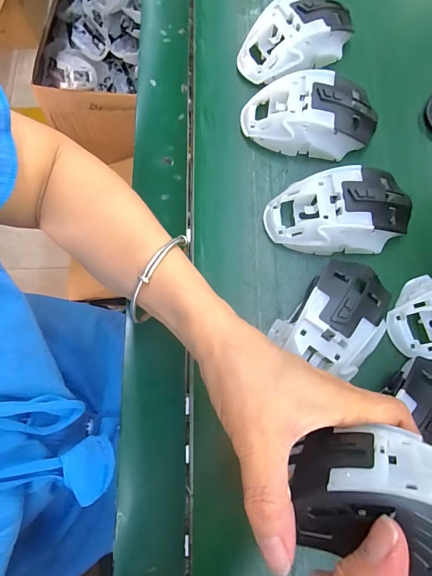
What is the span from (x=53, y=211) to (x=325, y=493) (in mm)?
256

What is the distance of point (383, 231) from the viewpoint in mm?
269

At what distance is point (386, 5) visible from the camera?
39.3 cm

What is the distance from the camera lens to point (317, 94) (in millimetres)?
281

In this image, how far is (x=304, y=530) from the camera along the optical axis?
16.0 centimetres

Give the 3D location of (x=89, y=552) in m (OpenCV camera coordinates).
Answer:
(-0.139, 0.291, 0.383)

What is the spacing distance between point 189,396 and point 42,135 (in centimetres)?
22.9

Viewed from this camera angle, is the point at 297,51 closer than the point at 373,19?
Yes

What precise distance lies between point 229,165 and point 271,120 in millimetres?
53

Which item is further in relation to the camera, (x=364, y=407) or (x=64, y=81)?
(x=64, y=81)

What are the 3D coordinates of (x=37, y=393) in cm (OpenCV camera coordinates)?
(-11.5, 6.8, 22.2)

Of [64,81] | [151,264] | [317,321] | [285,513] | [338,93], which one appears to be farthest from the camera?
[64,81]

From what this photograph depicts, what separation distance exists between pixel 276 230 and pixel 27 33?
1.386 meters

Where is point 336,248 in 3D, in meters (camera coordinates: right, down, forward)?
(0.099, -0.033, 0.280)

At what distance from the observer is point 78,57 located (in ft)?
2.367

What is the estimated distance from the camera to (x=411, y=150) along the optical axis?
1.703 feet

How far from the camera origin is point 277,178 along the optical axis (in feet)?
1.009

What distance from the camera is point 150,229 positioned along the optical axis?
240mm

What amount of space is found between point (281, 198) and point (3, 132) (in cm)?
20.2

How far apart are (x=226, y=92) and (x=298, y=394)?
0.297m

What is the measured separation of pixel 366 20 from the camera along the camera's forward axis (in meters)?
0.406

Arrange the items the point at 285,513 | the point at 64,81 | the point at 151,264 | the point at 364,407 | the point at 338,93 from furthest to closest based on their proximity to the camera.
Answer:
1. the point at 64,81
2. the point at 338,93
3. the point at 151,264
4. the point at 364,407
5. the point at 285,513

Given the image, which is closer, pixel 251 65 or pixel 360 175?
pixel 360 175
